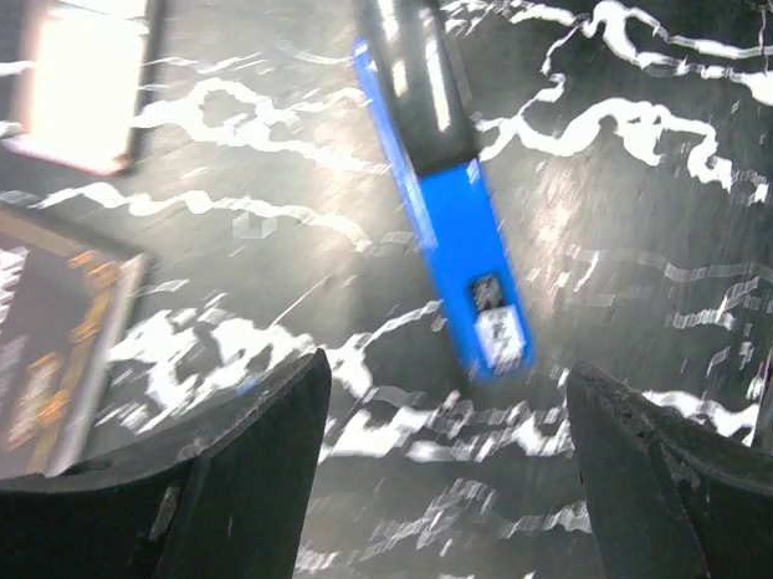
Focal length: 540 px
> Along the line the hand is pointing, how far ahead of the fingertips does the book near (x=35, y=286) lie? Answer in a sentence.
Depth-wise, along the approach, the book near (x=35, y=286) lies in front of the fingers by 6.5 cm.
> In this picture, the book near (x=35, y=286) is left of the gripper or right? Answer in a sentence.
In the photo, the book near (x=35, y=286) is found to the left of the gripper.
